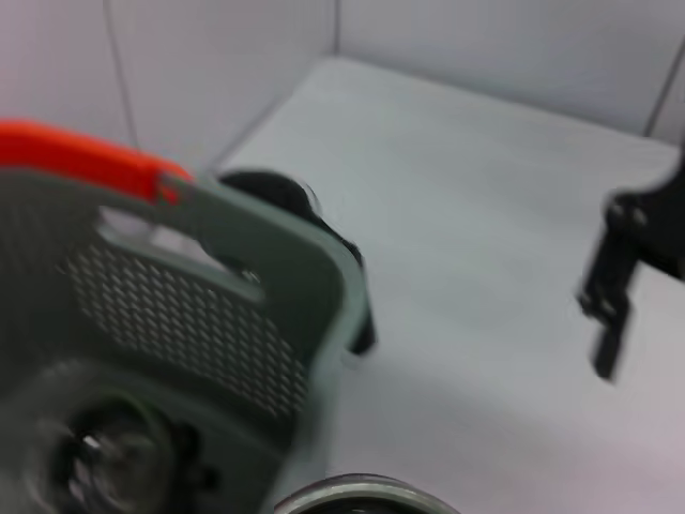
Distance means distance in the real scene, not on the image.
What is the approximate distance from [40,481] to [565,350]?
0.384m

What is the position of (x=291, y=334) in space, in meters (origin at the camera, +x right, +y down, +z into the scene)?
(-0.024, 0.041, 0.360)

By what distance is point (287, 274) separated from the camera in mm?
329

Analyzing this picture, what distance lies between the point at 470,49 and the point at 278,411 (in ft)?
1.739

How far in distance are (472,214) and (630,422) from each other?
0.232 m

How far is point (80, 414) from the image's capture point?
0.435 metres

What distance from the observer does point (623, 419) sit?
0.474m

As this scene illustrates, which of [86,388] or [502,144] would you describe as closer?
[86,388]

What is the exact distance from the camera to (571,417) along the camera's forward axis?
472mm

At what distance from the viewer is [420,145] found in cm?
69.2

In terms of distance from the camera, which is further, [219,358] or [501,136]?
[501,136]

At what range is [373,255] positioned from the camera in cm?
57.2

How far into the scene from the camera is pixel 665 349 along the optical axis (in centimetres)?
52.2

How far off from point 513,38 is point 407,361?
437 mm

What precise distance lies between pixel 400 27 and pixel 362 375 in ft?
1.571

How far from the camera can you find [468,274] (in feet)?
1.850

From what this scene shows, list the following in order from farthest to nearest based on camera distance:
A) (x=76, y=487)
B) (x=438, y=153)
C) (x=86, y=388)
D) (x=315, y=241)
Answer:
(x=438, y=153) > (x=86, y=388) > (x=76, y=487) > (x=315, y=241)

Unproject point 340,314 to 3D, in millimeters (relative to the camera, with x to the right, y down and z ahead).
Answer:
(2, 23, 273)

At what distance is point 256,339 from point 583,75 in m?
0.546

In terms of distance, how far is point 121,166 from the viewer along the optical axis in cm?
34.2

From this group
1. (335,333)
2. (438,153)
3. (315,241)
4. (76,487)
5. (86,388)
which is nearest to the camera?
(335,333)

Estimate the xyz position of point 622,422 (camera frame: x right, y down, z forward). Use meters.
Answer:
(0.205, 0.116, 0.472)

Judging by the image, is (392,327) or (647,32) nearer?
(392,327)
